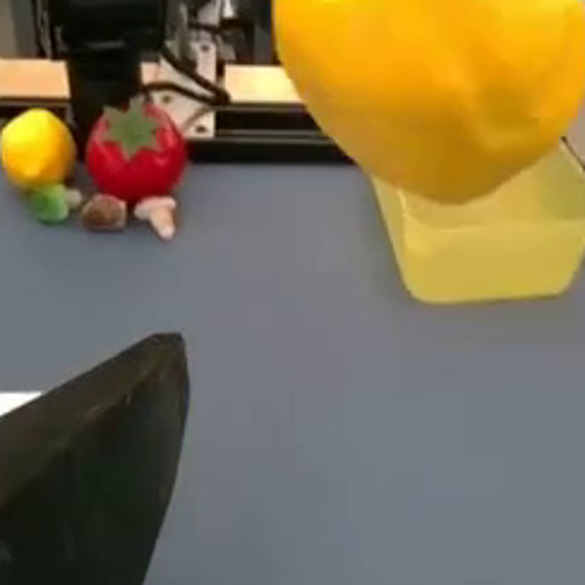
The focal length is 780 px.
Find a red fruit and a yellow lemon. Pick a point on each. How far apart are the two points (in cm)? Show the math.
Red fruit: at (137, 149), depth: about 53.6 cm
Yellow lemon: at (37, 145), depth: about 54.1 cm
Gap across the image: about 7.2 cm
Depth gap = 54.1 - 53.6 = 0.5 cm
Distance = sqrt(gap across the image^2 + depth gap^2) = sqrt(7.2^2 + 0.5^2) = 7.2 cm
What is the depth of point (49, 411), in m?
0.079
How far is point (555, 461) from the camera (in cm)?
40.7
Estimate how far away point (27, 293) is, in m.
0.478
